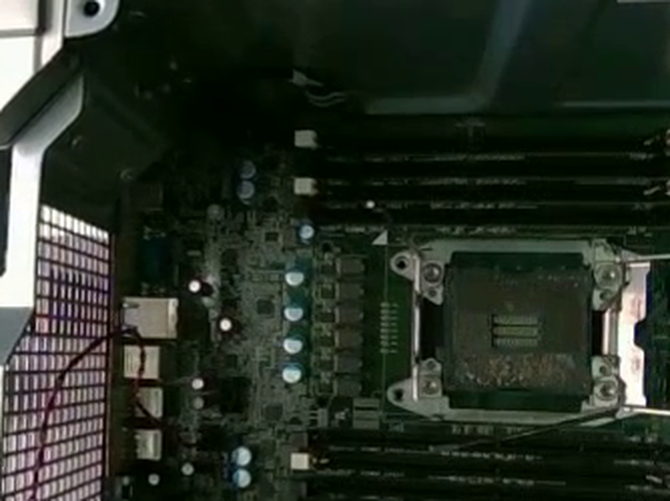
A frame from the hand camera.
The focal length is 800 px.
> Tell me if point (484, 37) is nearer to the camera than 9 centimeters.
No
> How far does the camera sit from point (352, 417)? In cm, please.
27.8
> Could you estimate how far point (560, 151) is from the camera? In cm, please.
28.5
> What depth would a depth sensor at the camera report for point (29, 157)? In cm, please.
19.2
> How far from the camera would you say point (348, 151) is? In cm, please.
28.7
> Checking: how far is point (159, 209) from my camera right now? In cm, please.
28.6
> Where along the depth axis is point (606, 331), counting from the camera? In cm, please.
27.3
